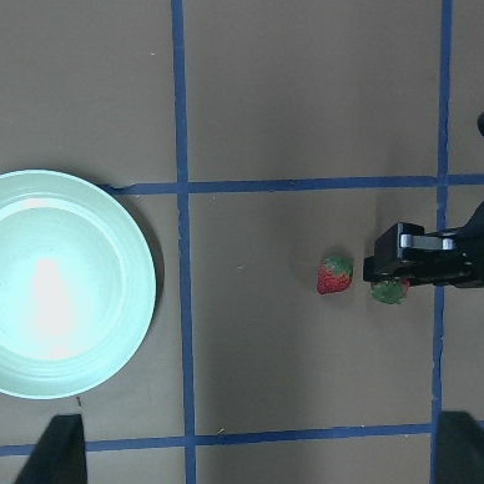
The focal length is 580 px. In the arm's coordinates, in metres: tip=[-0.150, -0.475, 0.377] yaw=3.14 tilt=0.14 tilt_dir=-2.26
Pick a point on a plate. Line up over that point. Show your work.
Plate: at (39, 267)
Spot straight below the gripper: (204, 284)
Error right in the picture ≈ -0.145 m
Error up in the picture ≈ 0.019 m
Picture right, in the arm's axes = (cos(yaw), sin(yaw)) = (cos(3.14), sin(3.14)) = (-1.000, 0.002)
Picture up, in the arm's axes = (-sin(yaw), cos(yaw)) = (-0.002, -1.000)
Move = error right × picture right + error up × picture up = -0.145 × (-1.000, 0.002) + 0.019 × (-0.002, -1.000) = (0.145, -0.019) m
Target = tip + move = (-0.150, -0.475) + (0.145, -0.019) = (-0.005, -0.494) m
Distance to move = √(0.145² + (-0.019)²) = 0.146 m
Lined up before the move (within 0.02 m)? 0.146 ≥ 0.02, so no
